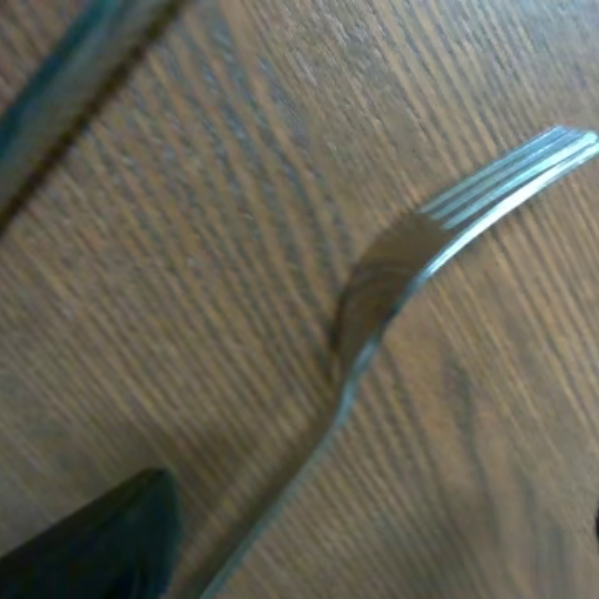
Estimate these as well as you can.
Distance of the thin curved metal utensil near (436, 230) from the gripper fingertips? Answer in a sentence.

From the fingertips, the distance to the thin curved metal utensil near (436, 230) comes to 2.2 inches.

